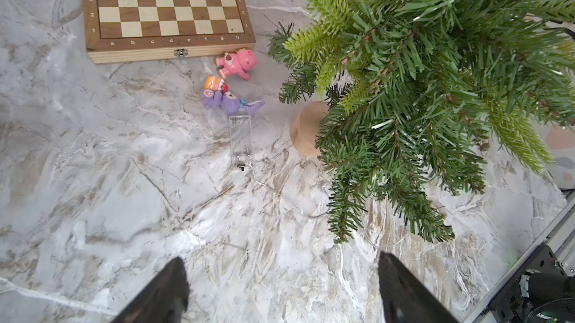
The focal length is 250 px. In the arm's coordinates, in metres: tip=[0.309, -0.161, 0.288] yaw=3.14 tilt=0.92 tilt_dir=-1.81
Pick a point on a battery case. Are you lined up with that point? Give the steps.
Battery case: at (240, 139)
Where the gripper would land if lowered straight down: (223, 252)
Error right in the picture ≈ 0.011 m
Error up in the picture ≈ 0.149 m
Picture right, in the arm's axes = (cos(yaw), sin(yaw)) = (cos(3.14), sin(3.14)) = (-1.000, 0.002)
Picture up, in the arm's axes = (-sin(yaw), cos(yaw)) = (-0.002, -1.000)
Move = error right × picture right + error up × picture up = 0.011 × (-1.000, 0.002) + 0.149 × (-0.002, -1.000) = (-0.011, -0.149) m
Target = tip + move = (0.309, -0.161) + (-0.011, -0.149) = (0.298, -0.310) m
Distance to move = √((-0.011)² + (-0.149)²) = 0.149 m
Lined up (within 0.02 m)? 0.149 ≥ 0.02, so no
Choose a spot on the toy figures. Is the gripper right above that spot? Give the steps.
Toy figures: at (225, 103)
Where the gripper would land if lowered straight down: (223, 252)
Error right in the picture ≈ -0.018 m
Error up in the picture ≈ 0.191 m
Picture right, in the arm's axes = (cos(yaw), sin(yaw)) = (cos(3.14), sin(3.14)) = (-1.000, 0.002)
Picture up, in the arm's axes = (-sin(yaw), cos(yaw)) = (-0.002, -1.000)
Move = error right × picture right + error up × picture up = -0.018 × (-1.000, 0.002) + 0.191 × (-0.002, -1.000) = (0.018, -0.191) m
Target = tip + move = (0.309, -0.161) + (0.018, -0.191) = (0.327, -0.352) m
Distance to move = √(0.018² + (-0.191)²) = 0.192 m
Lined up (within 0.02 m)? 0.192 ≥ 0.02, so no
